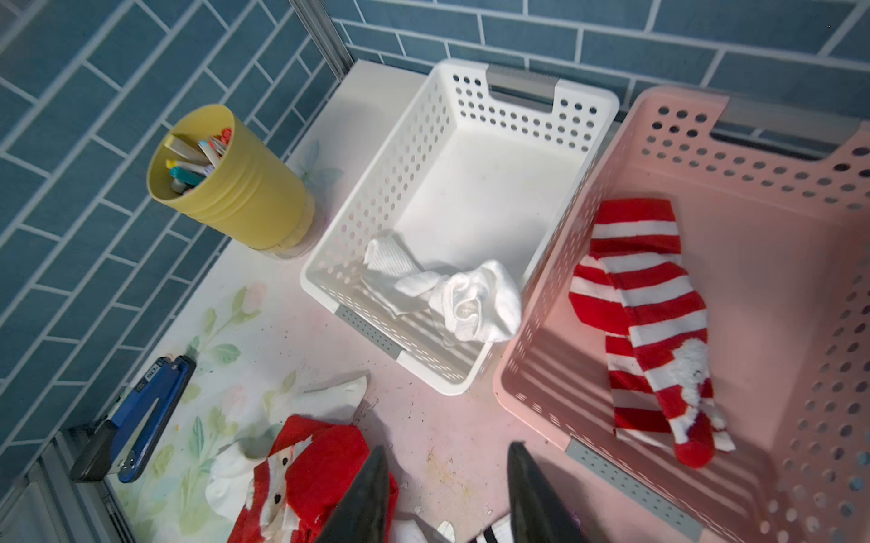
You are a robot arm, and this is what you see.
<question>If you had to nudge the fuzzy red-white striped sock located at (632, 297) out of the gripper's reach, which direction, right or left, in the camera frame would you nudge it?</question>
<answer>right</answer>
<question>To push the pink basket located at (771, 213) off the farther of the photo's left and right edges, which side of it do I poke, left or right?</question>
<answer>right</answer>
